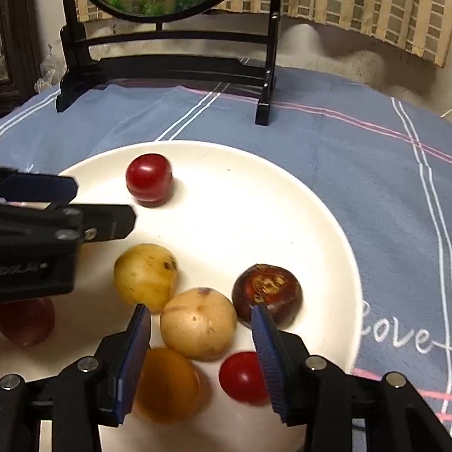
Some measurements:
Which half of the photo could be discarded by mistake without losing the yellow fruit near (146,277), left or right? right
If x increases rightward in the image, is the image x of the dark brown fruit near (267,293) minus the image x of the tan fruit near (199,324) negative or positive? positive
